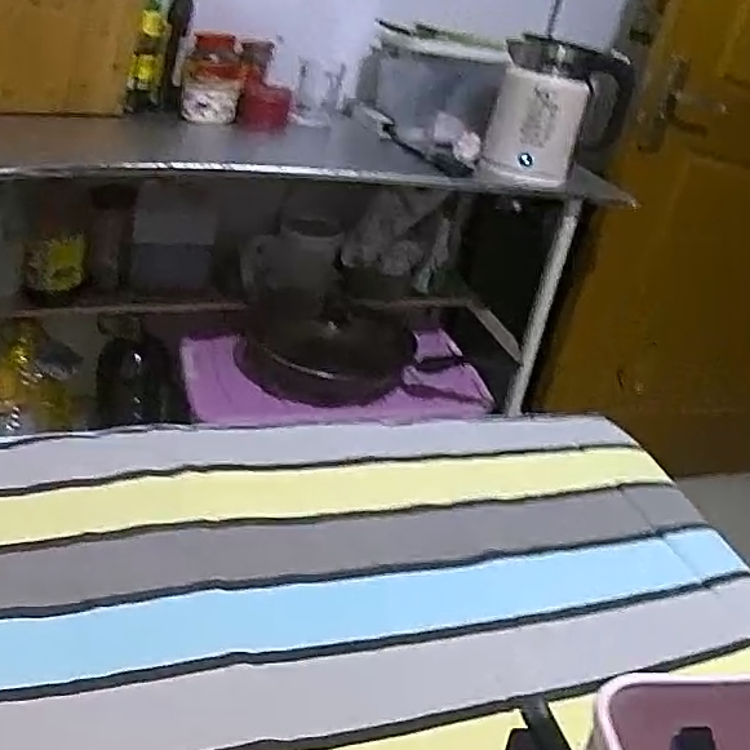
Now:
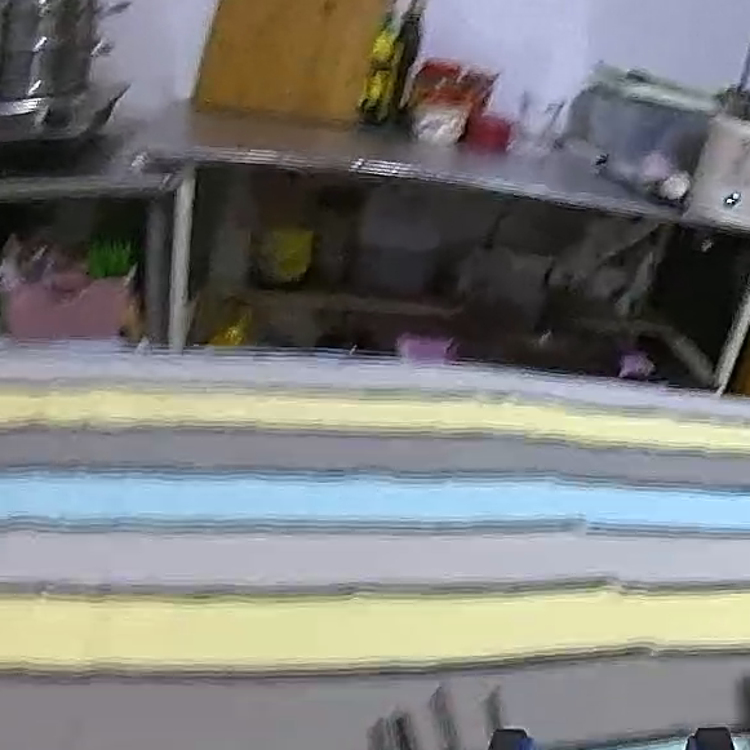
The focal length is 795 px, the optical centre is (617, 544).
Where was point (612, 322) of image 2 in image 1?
[411, 299]
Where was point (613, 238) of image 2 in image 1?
[402, 210]
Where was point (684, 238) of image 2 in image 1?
[486, 201]
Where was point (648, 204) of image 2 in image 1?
[433, 172]
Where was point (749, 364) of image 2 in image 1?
[559, 336]
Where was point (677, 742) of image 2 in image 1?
out of view
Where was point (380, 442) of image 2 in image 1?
[27, 562]
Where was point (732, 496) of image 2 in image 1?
[457, 572]
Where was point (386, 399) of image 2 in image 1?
[46, 495]
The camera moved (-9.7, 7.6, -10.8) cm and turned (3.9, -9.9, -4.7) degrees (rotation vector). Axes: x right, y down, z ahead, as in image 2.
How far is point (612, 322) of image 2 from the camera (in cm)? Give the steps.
Match in image 1: (411, 299)
Lens distortion: too large to triangulate
Depth ≈ 164.7 cm
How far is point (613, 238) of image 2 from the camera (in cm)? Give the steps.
Match in image 1: (402, 210)
Lens distortion: too large to triangulate
Depth ≈ 156.9 cm
